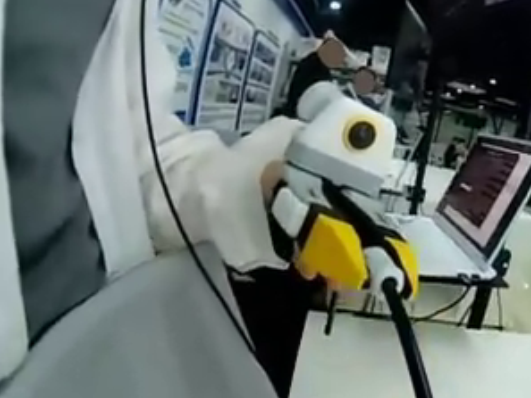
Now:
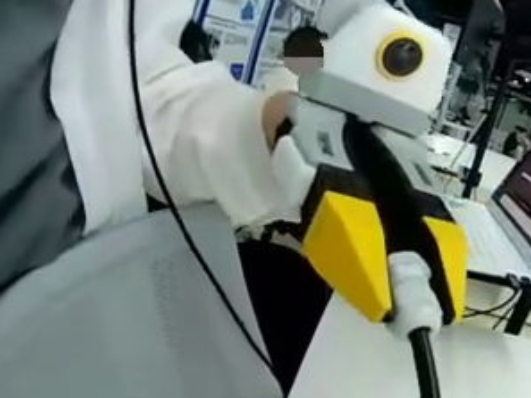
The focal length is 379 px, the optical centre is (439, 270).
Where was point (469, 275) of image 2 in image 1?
[422, 279]
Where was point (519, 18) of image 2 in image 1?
[442, 41]
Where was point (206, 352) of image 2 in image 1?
[214, 371]
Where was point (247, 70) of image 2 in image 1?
[189, 115]
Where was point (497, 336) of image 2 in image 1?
[459, 332]
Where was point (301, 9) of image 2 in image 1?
[235, 50]
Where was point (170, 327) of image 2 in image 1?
[184, 351]
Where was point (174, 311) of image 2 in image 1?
[185, 337]
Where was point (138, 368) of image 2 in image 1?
[163, 387]
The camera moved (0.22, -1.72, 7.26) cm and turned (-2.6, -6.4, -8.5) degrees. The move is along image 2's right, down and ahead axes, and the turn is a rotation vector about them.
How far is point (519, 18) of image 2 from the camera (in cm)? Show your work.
Match in image 1: (442, 41)
Lens distortion: too large to triangulate
Depth by eye ≈ 70.6 cm
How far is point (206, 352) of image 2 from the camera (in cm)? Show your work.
Match in image 1: (214, 371)
Lens distortion: too large to triangulate
Depth by eye ≈ 28.3 cm
